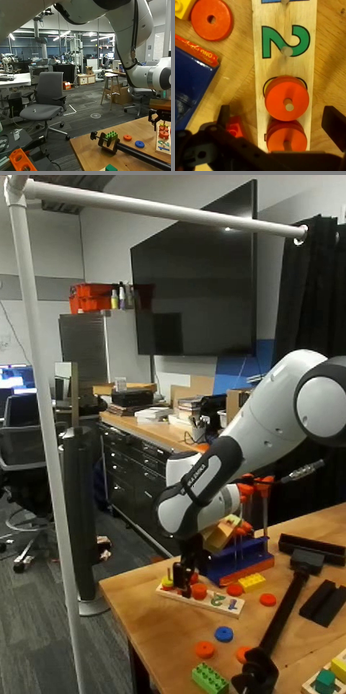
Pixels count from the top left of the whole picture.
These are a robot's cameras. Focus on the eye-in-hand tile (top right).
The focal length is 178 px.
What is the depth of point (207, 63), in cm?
15.0
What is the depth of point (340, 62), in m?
0.168
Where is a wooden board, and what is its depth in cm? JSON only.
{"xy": [267, 70], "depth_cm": 16.8}
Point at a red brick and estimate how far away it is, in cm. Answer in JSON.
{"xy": [234, 125], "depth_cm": 17.4}
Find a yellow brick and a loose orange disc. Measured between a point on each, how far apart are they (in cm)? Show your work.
Yellow brick: at (178, 7), depth ≈ 14.5 cm
Loose orange disc: at (221, 20), depth ≈ 15.6 cm
Offset in the image plane ≈ 3.4 cm
Depth offset = 15.6 - 14.5 = 1.1 cm
Total distance = √(offset in the image plane² + depth offset²) = √(3.4² + 1.1²) = 3.6 cm
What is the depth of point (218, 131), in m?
0.113
